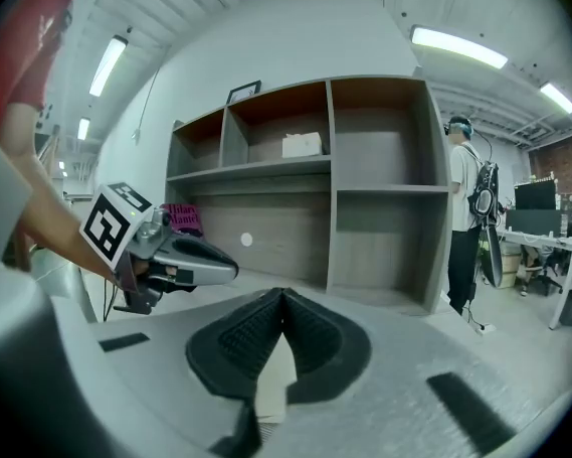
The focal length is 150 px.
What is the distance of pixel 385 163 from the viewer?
366 mm

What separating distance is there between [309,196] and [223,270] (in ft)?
1.144

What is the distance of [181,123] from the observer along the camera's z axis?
1.590ft

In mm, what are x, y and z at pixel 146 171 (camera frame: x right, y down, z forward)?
(-1026, -400, 818)

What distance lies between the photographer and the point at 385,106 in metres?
0.322

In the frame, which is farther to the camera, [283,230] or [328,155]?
[283,230]

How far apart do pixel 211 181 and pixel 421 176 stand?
0.713m

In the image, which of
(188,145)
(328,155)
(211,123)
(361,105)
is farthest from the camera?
(188,145)

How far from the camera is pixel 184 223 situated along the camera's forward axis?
538 millimetres

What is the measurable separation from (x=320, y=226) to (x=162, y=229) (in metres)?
0.389

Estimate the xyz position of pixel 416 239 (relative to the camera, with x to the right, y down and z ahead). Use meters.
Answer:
(0.370, 0.035, 0.356)

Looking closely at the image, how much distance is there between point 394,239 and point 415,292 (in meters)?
0.165

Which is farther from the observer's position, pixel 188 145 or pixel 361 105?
pixel 188 145

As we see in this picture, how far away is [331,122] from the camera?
0.928 feet

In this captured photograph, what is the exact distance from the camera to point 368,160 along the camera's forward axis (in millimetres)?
381

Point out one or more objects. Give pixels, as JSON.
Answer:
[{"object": "person", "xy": [467, 212]}, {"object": "case", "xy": [270, 382]}]

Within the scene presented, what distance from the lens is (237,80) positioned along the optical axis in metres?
0.492

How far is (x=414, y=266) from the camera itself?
1.191ft
